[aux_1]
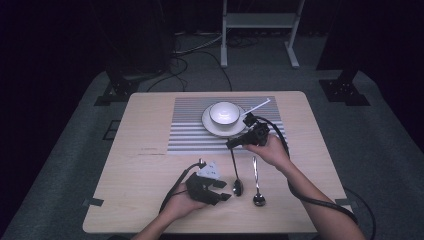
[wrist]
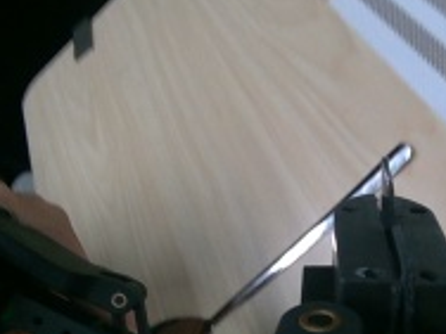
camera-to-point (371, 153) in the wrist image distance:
244 millimetres
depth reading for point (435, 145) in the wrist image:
223 millimetres
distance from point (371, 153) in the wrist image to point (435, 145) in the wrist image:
33 millimetres
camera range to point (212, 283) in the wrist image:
277 millimetres
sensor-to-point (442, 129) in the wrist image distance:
224 millimetres
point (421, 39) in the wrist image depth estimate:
253 millimetres
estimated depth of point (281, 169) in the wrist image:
279 millimetres
